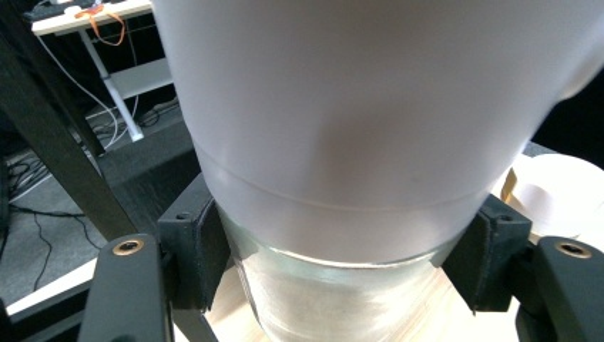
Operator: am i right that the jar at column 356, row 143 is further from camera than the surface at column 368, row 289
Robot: no
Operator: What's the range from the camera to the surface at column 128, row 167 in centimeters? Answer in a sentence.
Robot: The estimated depth of the surface at column 128, row 167 from the camera is 27.8 centimeters.
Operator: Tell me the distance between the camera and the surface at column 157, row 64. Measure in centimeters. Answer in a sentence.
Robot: The distance between the lens and the surface at column 157, row 64 is 171.7 centimeters.
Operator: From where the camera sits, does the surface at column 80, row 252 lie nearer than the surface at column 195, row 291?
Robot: no
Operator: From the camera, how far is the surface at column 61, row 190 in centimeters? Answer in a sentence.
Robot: The z-distance from the camera to the surface at column 61, row 190 is 152.7 centimeters.
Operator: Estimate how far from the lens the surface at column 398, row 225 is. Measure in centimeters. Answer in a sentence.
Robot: The depth of the surface at column 398, row 225 is 5.7 centimeters.
